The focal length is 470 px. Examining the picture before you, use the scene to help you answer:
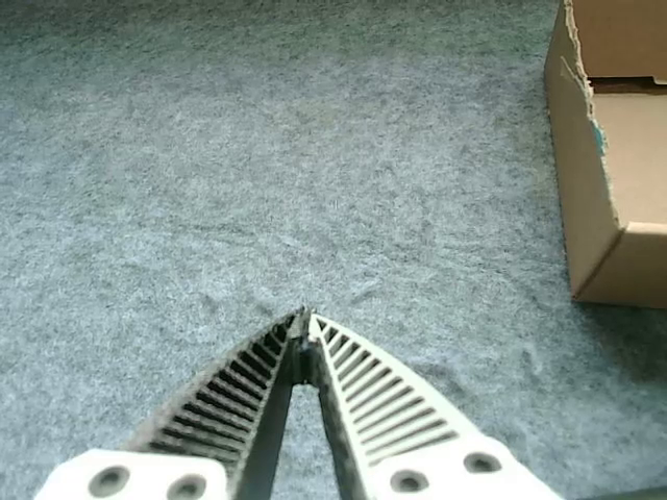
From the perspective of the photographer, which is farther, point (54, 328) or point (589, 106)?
point (54, 328)

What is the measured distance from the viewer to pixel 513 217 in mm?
218

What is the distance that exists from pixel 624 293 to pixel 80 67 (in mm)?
358

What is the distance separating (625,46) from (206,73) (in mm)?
241

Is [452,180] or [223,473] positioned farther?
[452,180]

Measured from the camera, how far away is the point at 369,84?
0.281 m

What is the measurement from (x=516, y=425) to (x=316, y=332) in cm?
9.5

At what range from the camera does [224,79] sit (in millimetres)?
303

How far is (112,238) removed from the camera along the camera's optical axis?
0.245 metres

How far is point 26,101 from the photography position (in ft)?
1.050

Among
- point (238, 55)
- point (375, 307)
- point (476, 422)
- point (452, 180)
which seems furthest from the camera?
point (238, 55)

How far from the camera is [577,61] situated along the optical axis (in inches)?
7.72

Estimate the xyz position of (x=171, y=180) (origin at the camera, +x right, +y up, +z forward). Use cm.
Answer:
(-9.0, 3.8, 26.1)

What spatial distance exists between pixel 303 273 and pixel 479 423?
9.6 centimetres

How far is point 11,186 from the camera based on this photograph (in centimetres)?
27.6

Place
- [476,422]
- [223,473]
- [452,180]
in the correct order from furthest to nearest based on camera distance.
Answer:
1. [452,180]
2. [476,422]
3. [223,473]

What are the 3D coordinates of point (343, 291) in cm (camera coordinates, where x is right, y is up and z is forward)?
(0.5, -1.8, 20.9)

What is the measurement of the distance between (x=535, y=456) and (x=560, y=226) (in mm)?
100

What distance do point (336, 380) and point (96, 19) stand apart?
1.252 ft

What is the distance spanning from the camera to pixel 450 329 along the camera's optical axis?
19.3 cm

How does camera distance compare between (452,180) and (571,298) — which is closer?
(571,298)

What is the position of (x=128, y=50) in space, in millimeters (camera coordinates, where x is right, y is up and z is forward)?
(-146, 142, 337)

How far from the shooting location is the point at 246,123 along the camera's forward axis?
27.8 centimetres
